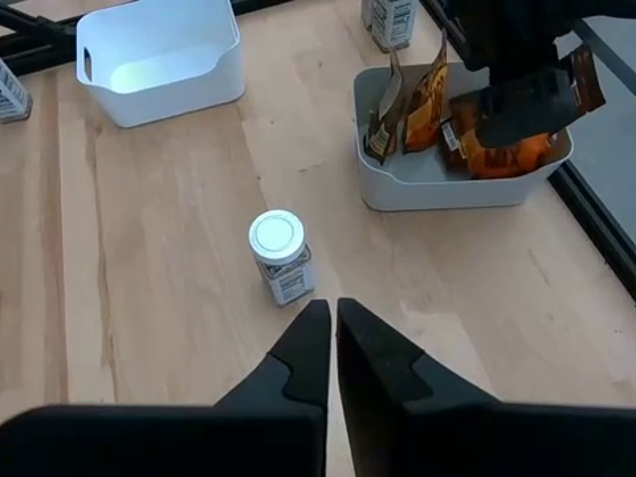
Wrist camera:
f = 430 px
Say which is more distant from the camera: the point at <106, 155> or the point at <272, 302>. The point at <106, 155>
Which is further off, the point at <198, 47> or the point at <626, 260>? The point at <198, 47>
Can you estimate how far the point at <198, 47> is from the point at <427, 225>? Measure in millimetres. Roughly 409 mm
Give the depth of the point at <427, 225> relative to the camera. Measure in millimetres. Roughly 458 mm
Check: the point at <278, 314> nearer than 200 mm to camera? Answer yes or no. No
What is the Euclidean distance between the point at <272, 302> and the point at <106, 155>? Measure in millimetres. Roughly 294 mm
